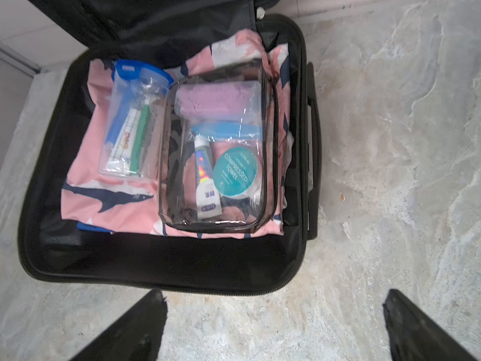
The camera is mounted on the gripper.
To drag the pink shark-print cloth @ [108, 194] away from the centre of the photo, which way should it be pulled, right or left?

left

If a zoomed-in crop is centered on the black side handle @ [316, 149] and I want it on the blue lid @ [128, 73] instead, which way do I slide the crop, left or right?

left

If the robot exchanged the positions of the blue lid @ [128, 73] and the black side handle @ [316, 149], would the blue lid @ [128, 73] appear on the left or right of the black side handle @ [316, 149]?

right

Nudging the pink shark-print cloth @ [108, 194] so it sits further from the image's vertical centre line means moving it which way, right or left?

left

